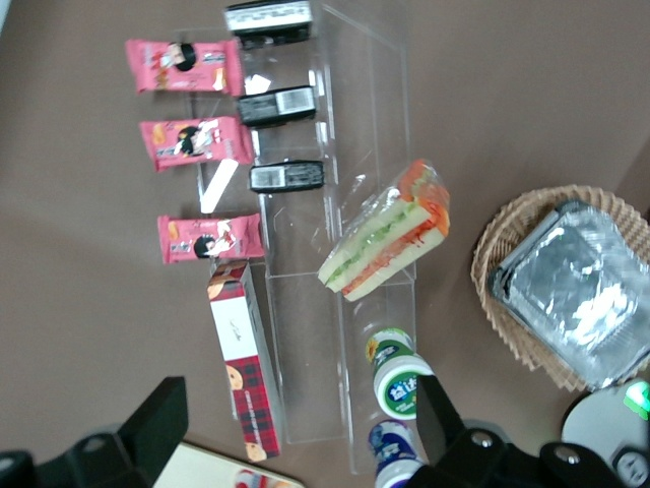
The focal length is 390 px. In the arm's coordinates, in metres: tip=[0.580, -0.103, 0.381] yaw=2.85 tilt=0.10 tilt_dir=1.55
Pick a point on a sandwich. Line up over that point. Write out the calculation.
Sandwich: at (392, 242)
Going straight down, the gripper lands at: (315, 221)
Gap right in the image ≈ 0.063 m
Gap up in the image ≈ 0.019 m (as if seen from straight overhead; perspective puts the point's pixel below the landing spot)
Image right, in the arm's axes = (cos(yaw), sin(yaw)) = (cos(2.85), sin(2.85)) = (-0.958, 0.287)
Image up, in the arm's axes = (-sin(yaw), cos(yaw)) = (-0.287, -0.958)
Move = gap right × image right + gap up × image up = 0.063 × (-0.958, 0.287) + 0.019 × (-0.287, -0.958) = (-0.066, 0.000) m
New position = tip + move = (0.580, -0.103) + (-0.066, 0.000) = (0.514, -0.103) m
Distance to move = √((-0.066)² + 0.000²) = 0.066 m
Lined up before moving (within 0.02 m)? 0.066 ≥ 0.02, so no
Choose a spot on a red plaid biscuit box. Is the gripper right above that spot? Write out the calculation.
Red plaid biscuit box: at (244, 356)
Going straight down, the gripper lands at: (315, 221)
Gap right in the image ≈ -0.085 m
Gap up in the image ≈ -0.138 m
Image right, in the arm's axes = (cos(yaw), sin(yaw)) = (cos(2.85), sin(2.85)) = (-0.958, 0.287)
Image up, in the arm's axes = (-sin(yaw), cos(yaw)) = (-0.287, -0.958)
Move = gap right × image right + gap up × image up = -0.085 × (-0.958, 0.287) + (-0.138) × (-0.287, -0.958) = (0.121, 0.108) m
New position = tip + move = (0.580, -0.103) + (0.121, 0.108) = (0.701, 0.005) m
Distance to move = √(0.121² + 0.108²) = 0.162 m
Lined up (within 0.02 m)? 0.162 ≥ 0.02, so no
